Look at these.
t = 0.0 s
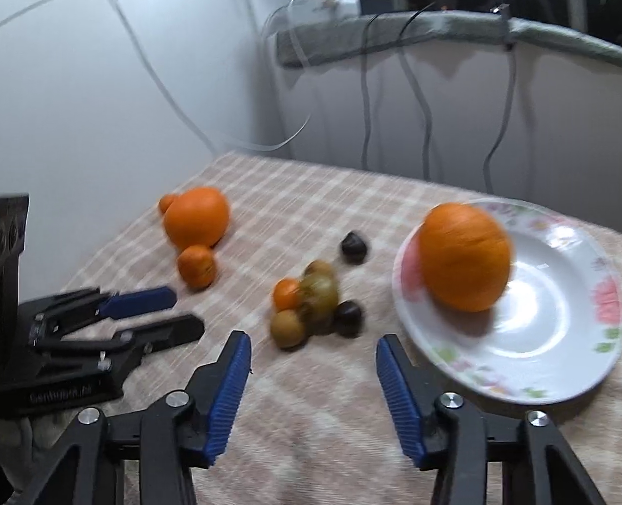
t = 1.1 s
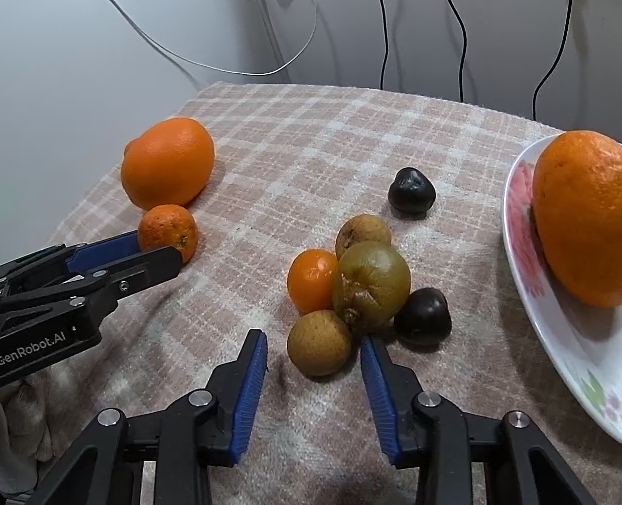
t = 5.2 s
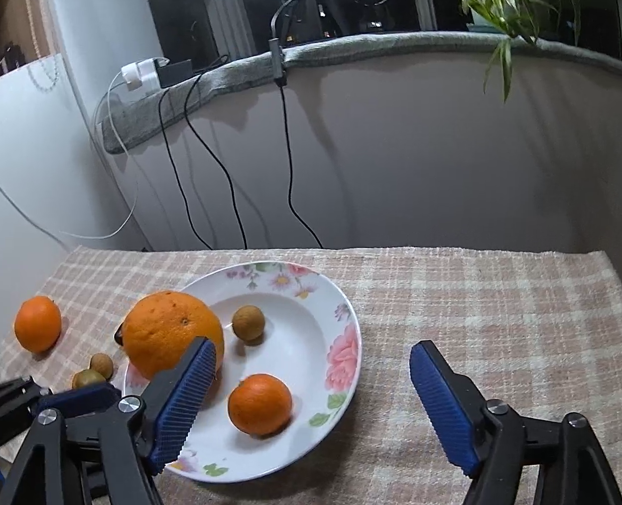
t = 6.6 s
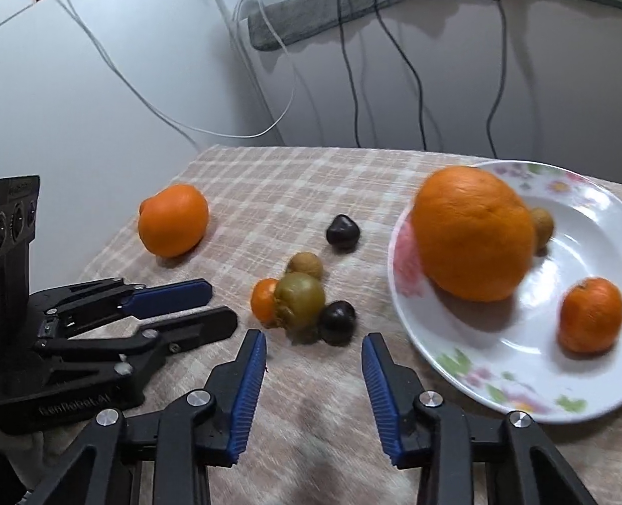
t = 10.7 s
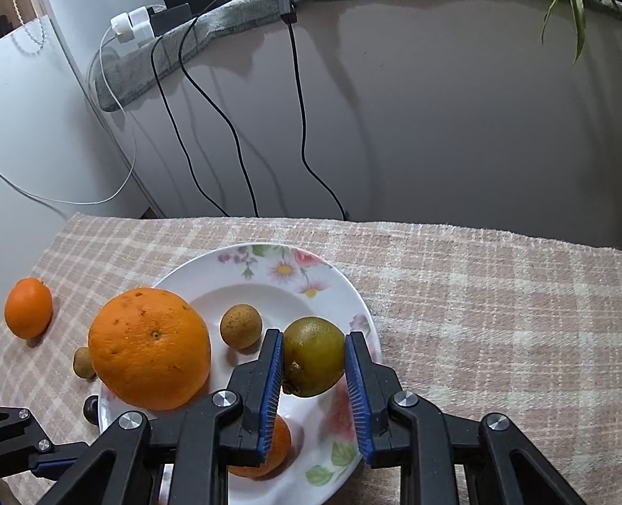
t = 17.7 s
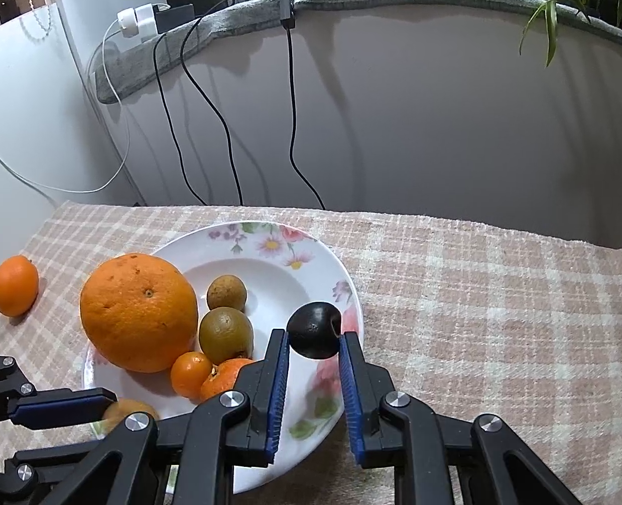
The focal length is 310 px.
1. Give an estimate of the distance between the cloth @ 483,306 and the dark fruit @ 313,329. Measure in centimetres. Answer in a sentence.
In the real scene, the cloth @ 483,306 and the dark fruit @ 313,329 are separated by 12.3 cm, point to point.
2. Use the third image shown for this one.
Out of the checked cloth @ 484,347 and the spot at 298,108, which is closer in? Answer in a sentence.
Out of the checked cloth @ 484,347 and the spot at 298,108, closest to the camera is the checked cloth @ 484,347.
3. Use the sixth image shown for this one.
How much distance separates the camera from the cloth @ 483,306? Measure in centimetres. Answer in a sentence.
The range from the camera to the cloth @ 483,306 is 17.3 cm.
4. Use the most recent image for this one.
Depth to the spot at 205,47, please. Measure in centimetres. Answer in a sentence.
The camera is separated from the spot at 205,47 by 33.7 cm.
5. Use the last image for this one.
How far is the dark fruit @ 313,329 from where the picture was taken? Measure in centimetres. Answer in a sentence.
Relative to the camera, the dark fruit @ 313,329 sits at a depth of 11.7 cm.
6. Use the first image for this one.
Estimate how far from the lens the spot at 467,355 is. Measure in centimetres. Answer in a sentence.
From the lens, the spot at 467,355 is about 16.2 cm away.
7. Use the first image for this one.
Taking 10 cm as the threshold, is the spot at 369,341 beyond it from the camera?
yes
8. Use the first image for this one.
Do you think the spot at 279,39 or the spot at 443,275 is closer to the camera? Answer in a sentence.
Of the two, the spot at 279,39 and the spot at 443,275, the one nearest the camera is the spot at 443,275.
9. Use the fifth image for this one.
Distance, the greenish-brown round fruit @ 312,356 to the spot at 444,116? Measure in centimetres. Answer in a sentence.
Measured in 3D, the distance from the greenish-brown round fruit @ 312,356 to the spot at 444,116 is 32.0 cm.
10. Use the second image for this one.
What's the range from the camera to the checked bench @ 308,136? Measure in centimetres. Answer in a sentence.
Measured from the camera, the checked bench @ 308,136 is 23.2 cm away.
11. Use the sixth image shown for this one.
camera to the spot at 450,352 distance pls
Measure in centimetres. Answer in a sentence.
From the lens, the spot at 450,352 is about 15.8 cm away.
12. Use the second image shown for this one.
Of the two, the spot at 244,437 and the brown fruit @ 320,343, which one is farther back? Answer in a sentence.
Ranking the spot at 244,437 and the brown fruit @ 320,343 by depth, the farther comes out as the brown fruit @ 320,343.
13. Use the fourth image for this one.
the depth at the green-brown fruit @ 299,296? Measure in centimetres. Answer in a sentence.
The green-brown fruit @ 299,296 sits 17.2 cm from the camera.
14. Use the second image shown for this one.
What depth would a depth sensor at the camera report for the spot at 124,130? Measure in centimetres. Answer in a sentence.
The distance from the camera to the spot at 124,130 is 32.5 cm.
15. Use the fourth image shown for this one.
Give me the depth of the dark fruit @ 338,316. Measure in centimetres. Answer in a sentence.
The estimated depth of the dark fruit @ 338,316 from the camera is 16.8 cm.
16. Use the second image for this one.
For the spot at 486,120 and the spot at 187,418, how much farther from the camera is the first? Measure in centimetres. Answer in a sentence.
The spot at 486,120 is more remote from the camera than the spot at 187,418 by 13.5 cm.
